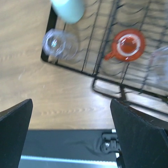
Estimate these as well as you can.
lateral correction for the mug located at (127, 45) ... Right.
the mug located at (127, 45) forward separation from the gripper tips along the gripper's axis ... 20.0 cm.
